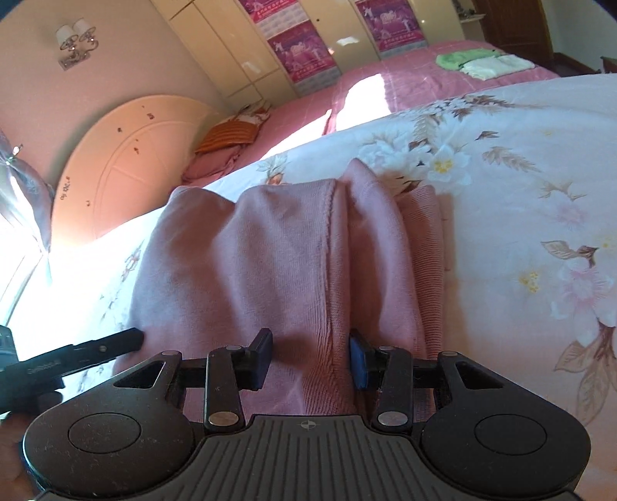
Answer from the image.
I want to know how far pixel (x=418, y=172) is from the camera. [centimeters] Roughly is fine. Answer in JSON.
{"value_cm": 22}
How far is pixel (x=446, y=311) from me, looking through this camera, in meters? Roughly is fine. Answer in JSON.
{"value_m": 0.15}
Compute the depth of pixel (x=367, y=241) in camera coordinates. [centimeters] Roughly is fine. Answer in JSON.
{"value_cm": 16}
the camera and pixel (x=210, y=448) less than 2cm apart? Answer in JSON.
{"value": false}
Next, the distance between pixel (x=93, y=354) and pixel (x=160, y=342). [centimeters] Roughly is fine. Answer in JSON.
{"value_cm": 6}
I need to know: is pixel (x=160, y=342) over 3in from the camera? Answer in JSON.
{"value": true}
